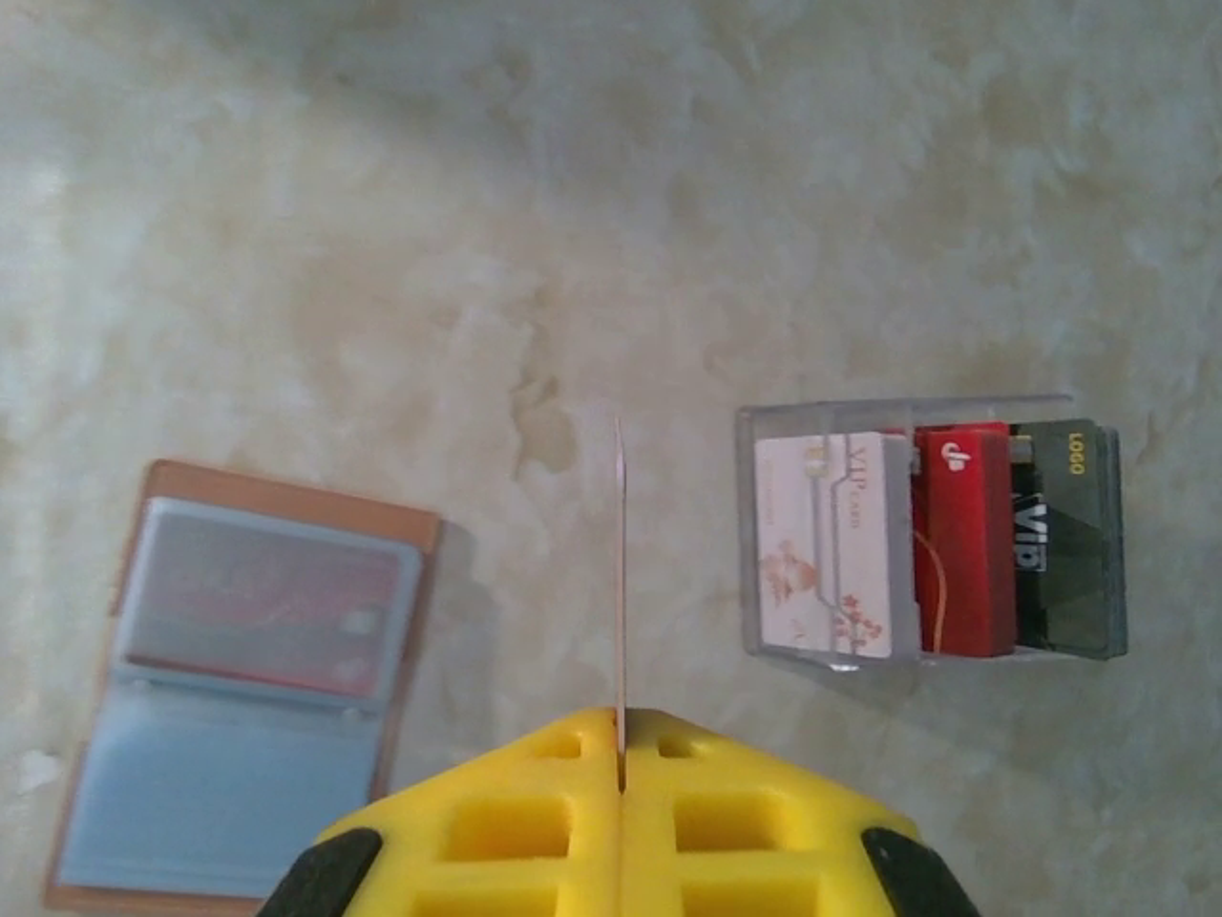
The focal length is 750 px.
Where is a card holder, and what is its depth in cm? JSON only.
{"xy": [270, 597], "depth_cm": 27.1}
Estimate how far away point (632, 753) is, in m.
0.078
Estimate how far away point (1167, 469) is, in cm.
38.2
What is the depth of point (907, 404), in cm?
34.2
